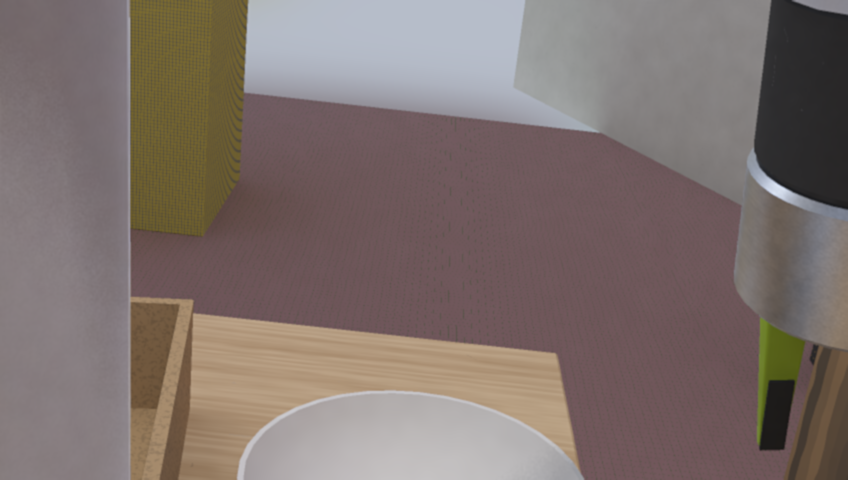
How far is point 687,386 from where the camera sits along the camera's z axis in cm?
270.3

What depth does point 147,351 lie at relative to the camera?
644 millimetres

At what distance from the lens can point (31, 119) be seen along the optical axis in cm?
14.5

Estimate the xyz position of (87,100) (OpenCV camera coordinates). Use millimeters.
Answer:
(-49, -20, 154)

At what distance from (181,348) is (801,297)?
362 millimetres

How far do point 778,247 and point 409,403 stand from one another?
1.074 feet

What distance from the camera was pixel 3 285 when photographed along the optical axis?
14.9 cm

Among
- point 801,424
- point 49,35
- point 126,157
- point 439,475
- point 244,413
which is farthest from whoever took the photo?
point 801,424

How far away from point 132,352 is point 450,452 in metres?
0.202

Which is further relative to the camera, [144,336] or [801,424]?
[801,424]

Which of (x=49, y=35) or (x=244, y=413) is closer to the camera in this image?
(x=49, y=35)

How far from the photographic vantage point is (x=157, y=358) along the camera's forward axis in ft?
2.123

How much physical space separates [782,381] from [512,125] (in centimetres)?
465.2

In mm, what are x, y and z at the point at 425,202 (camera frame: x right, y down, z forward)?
(5, -135, 3838)

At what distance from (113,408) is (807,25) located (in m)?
0.215

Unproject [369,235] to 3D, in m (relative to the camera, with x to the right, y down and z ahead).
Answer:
(-0.177, -0.015, 3.464)

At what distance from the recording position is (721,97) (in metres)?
4.304

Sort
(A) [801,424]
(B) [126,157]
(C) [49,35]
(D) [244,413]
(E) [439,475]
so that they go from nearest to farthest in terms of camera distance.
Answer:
1. (C) [49,35]
2. (B) [126,157]
3. (E) [439,475]
4. (D) [244,413]
5. (A) [801,424]

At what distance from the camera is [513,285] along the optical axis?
3.201 m

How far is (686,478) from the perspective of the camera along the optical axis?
2.296 m

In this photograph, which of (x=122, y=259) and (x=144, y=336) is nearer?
(x=122, y=259)

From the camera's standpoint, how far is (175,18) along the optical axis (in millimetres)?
3057
